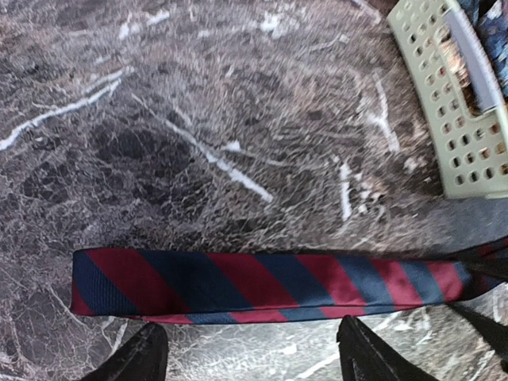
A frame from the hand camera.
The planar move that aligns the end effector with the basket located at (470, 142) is one hundred sixty-six millimetres to the right and fifty-seven millimetres up.
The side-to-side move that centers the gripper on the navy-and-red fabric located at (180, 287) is thirty-nine millimetres to the left.
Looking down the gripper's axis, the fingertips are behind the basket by ninety-six millimetres.
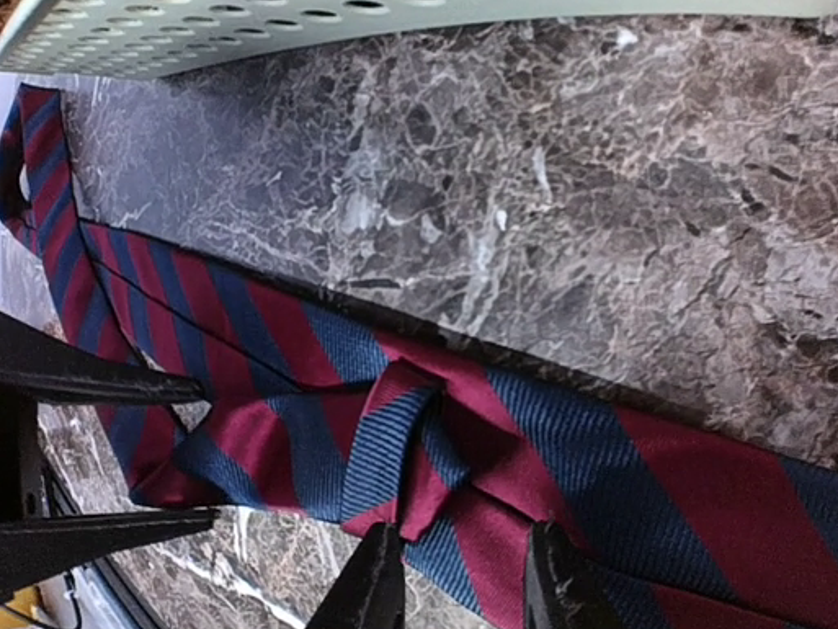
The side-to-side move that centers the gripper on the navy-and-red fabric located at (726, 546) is forty-six millimetres to the right.
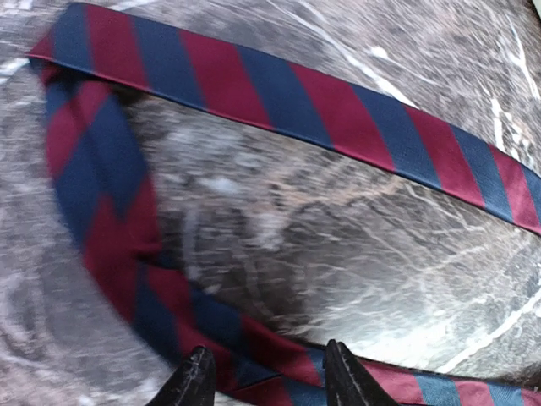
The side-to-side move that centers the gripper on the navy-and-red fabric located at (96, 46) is eighty-five millimetres to the left.
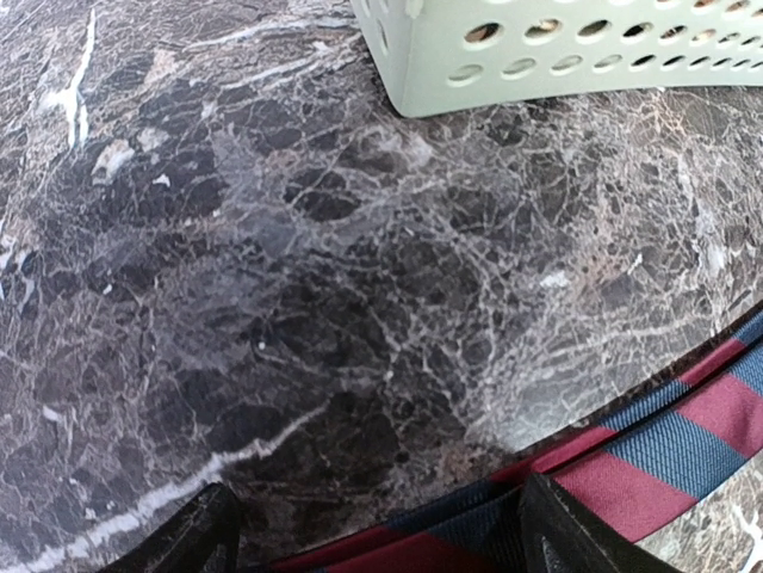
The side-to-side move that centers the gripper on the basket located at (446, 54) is thirteen millimetres to the right.
